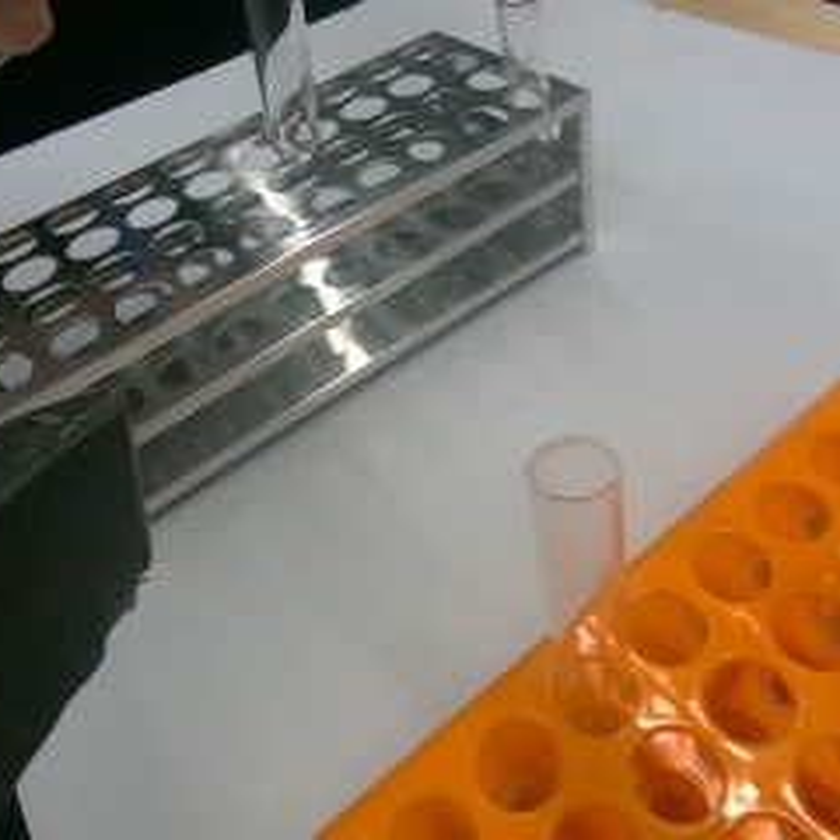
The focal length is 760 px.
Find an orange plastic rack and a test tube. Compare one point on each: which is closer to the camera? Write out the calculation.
Orange plastic rack: pixel (827, 726), depth ≈ 15.2 cm
Test tube: pixel (575, 463), depth ≈ 12.3 cm
Comparison: 12.3 < 15.2
Answer: test tube
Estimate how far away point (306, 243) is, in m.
0.248
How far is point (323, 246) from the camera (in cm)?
25.2
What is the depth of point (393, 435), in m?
0.284
